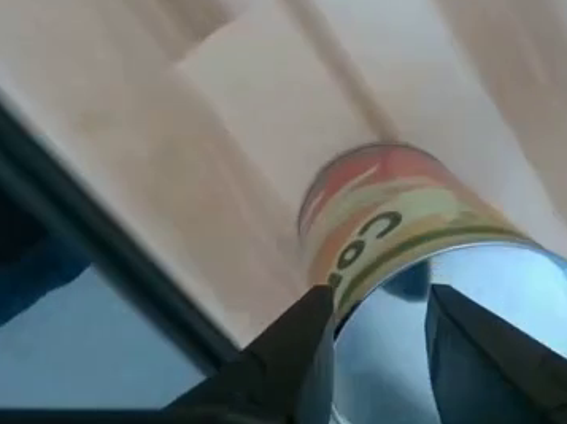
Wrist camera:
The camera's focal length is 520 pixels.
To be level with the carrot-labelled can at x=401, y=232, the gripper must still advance 0.9 centimeters.
